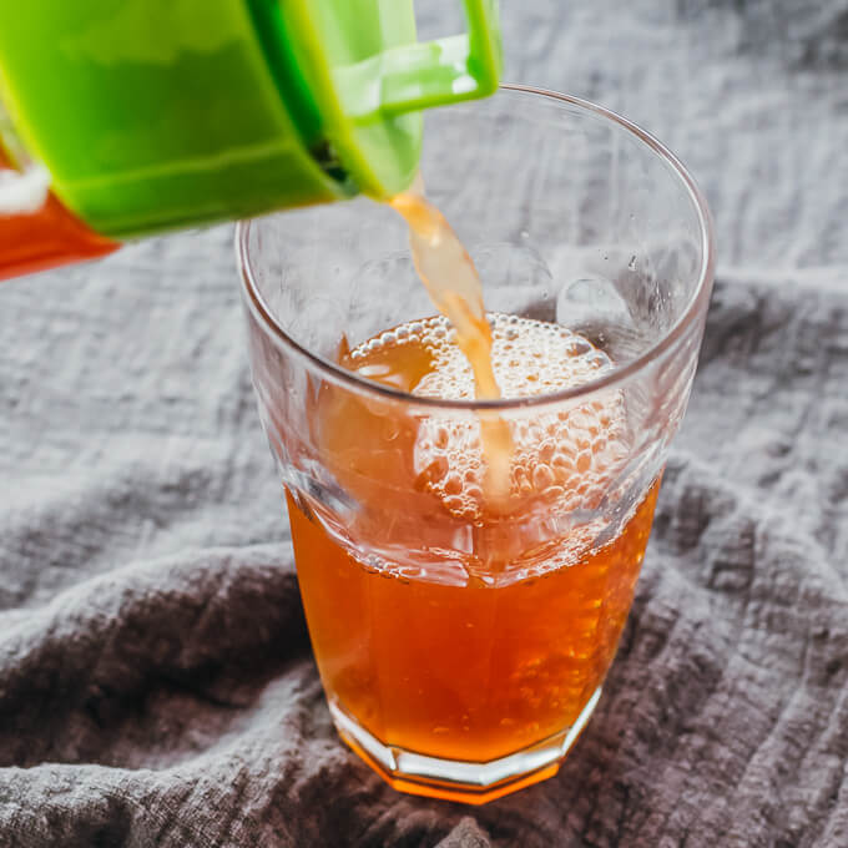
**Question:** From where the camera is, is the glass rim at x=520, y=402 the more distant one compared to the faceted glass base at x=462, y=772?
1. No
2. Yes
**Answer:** 1.

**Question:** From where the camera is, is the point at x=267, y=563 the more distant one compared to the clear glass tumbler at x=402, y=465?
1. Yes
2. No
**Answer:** 1.

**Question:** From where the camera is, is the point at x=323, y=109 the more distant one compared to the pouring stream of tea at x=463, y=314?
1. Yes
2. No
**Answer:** 2.

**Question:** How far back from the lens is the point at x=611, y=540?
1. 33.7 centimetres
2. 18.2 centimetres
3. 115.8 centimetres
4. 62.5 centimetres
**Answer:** 1.

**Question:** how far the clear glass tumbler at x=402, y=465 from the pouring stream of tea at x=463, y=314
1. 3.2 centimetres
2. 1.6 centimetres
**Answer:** 1.

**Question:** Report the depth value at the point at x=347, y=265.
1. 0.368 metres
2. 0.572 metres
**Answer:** 1.

